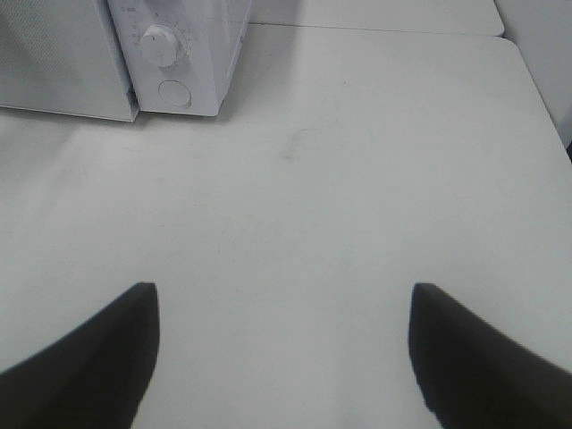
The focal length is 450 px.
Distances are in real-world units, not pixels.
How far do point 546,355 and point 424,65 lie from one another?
403 mm

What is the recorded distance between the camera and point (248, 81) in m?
0.589

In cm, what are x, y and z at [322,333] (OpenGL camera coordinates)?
(2.9, -10.9, -36.0)

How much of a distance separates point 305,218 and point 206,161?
134mm

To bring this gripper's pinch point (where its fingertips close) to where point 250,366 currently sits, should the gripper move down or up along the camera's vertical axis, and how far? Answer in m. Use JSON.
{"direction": "down", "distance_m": 0.098}

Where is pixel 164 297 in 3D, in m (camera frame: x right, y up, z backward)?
(-0.103, -0.085, -0.382)

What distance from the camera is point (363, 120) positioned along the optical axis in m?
0.538

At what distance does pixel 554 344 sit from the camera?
35.6 cm

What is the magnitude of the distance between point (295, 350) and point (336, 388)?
0.041 metres

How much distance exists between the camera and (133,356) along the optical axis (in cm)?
10.0

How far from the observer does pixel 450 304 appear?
0.104 meters

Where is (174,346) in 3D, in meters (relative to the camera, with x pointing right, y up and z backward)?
(-0.088, -0.117, -0.354)

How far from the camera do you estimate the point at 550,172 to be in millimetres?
483

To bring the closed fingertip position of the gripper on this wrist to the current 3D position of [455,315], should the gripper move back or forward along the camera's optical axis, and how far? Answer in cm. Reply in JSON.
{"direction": "back", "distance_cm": 2.2}

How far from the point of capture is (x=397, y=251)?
0.412 metres

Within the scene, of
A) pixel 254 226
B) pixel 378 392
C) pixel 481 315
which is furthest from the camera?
pixel 254 226

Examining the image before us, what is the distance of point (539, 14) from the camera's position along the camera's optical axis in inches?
23.38

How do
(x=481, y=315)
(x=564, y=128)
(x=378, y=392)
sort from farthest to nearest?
(x=564, y=128)
(x=481, y=315)
(x=378, y=392)

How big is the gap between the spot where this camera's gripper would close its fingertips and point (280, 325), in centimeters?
25.5

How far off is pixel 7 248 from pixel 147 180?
14.0 centimetres

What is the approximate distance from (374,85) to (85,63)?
0.347 metres

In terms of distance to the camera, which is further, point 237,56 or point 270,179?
point 237,56

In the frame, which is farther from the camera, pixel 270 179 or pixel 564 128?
pixel 564 128

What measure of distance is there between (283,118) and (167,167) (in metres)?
0.151

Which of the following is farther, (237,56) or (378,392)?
(237,56)

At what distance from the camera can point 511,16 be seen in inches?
26.48

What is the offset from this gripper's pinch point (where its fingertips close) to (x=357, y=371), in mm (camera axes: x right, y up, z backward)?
(54, -100, -220)
